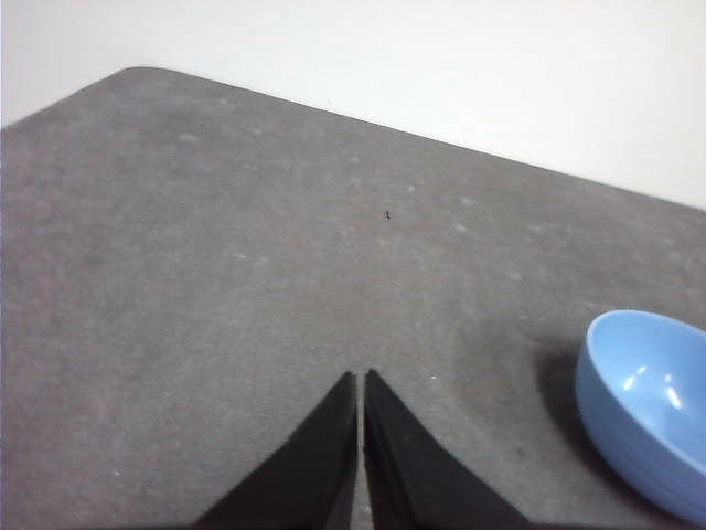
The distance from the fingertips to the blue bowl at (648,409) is 26.8 cm.
